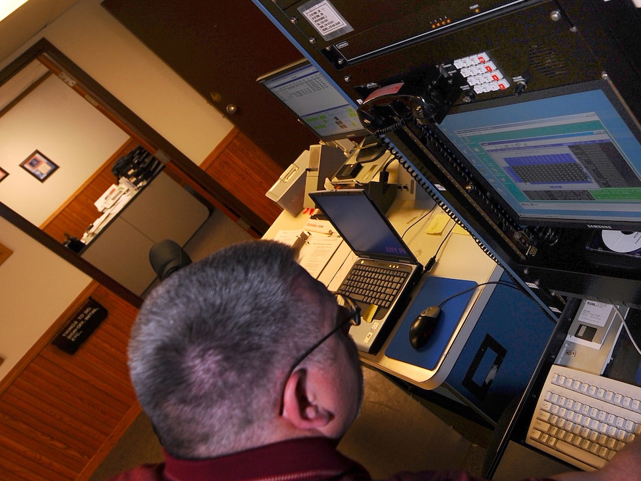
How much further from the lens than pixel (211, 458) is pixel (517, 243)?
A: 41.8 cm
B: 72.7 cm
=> A
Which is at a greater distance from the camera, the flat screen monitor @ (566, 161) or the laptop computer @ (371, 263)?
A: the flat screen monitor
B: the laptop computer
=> B
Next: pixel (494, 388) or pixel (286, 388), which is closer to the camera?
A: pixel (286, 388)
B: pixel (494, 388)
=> A
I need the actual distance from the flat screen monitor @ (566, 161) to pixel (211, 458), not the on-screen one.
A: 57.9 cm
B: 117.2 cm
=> A
